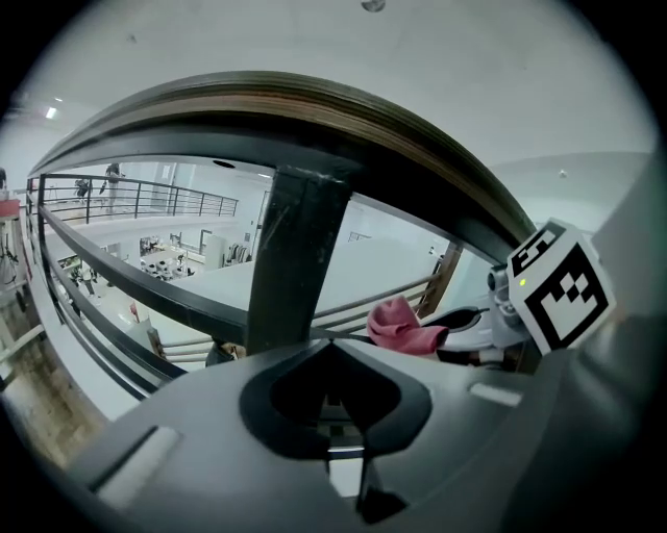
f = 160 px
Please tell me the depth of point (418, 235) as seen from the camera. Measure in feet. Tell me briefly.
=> 8.4 ft or so.
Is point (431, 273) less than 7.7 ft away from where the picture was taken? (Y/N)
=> Y.
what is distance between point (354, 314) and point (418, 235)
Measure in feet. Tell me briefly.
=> Somewhere around 6.3 ft.
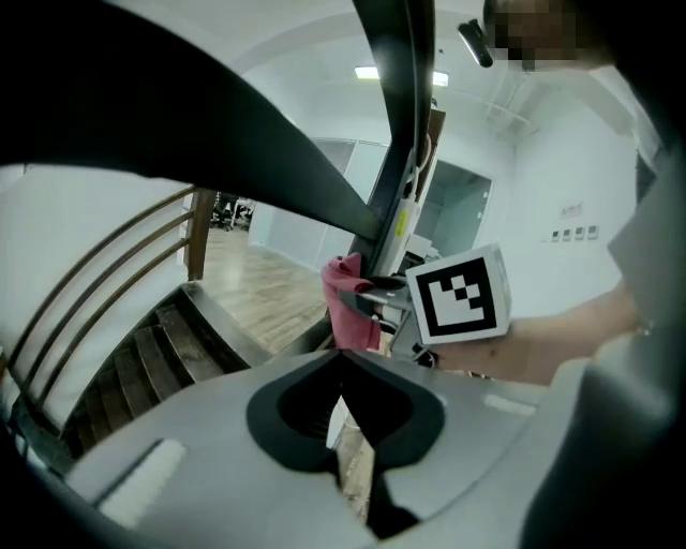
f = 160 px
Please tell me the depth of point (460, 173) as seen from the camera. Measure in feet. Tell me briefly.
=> 5.5 ft or so.
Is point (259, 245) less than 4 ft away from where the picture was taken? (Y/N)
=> N.
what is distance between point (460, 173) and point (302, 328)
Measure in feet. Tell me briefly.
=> Somewhere around 8.7 ft.
